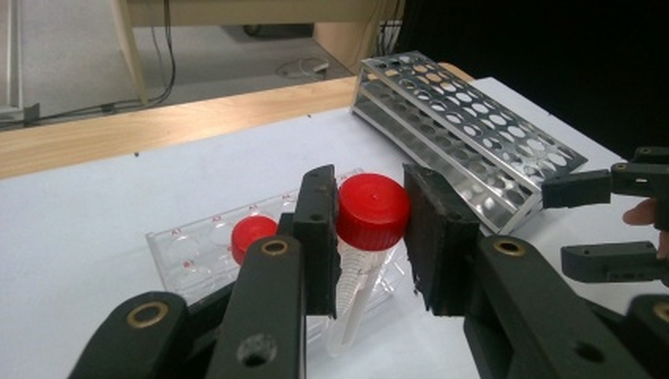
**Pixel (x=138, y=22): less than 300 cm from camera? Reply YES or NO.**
YES

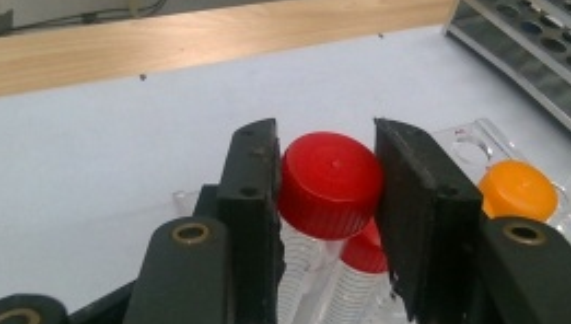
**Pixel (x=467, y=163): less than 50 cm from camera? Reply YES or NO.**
YES

